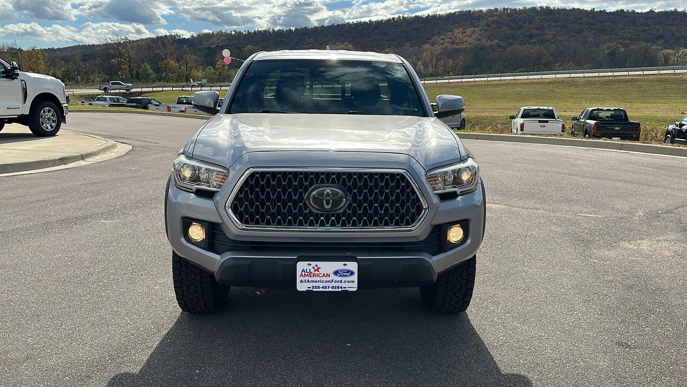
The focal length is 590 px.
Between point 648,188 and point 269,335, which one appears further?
point 648,188

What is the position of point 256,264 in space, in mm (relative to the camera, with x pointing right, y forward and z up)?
(-474, 3229, -389)

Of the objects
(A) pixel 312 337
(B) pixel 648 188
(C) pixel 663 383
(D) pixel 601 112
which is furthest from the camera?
(D) pixel 601 112

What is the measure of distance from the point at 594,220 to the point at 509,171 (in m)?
4.34

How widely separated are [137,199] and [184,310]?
4.70 metres

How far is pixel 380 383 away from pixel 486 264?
8.28 ft

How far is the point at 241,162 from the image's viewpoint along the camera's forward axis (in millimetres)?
3320

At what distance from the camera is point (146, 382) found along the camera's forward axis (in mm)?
3062

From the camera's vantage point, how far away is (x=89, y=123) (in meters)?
24.6

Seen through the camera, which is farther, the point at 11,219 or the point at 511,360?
the point at 11,219

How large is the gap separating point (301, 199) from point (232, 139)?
2.22 feet

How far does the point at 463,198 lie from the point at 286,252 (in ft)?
3.58

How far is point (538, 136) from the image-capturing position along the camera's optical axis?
1888 centimetres

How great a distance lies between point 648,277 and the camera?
16.6 feet

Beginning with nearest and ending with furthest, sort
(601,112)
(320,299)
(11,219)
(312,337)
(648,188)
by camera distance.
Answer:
(312,337) → (320,299) → (11,219) → (648,188) → (601,112)

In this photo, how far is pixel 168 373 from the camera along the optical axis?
318 cm

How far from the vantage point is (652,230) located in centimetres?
677

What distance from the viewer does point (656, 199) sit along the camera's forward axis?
867 cm

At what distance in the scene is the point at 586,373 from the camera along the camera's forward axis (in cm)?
326

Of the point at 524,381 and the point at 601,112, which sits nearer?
the point at 524,381

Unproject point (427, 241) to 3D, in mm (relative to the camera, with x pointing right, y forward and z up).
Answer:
(482, 3383, -272)

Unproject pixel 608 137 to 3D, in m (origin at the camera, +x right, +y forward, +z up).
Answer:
(8.78, 19.56, 1.86)

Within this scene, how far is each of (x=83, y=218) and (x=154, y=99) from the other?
42578 millimetres
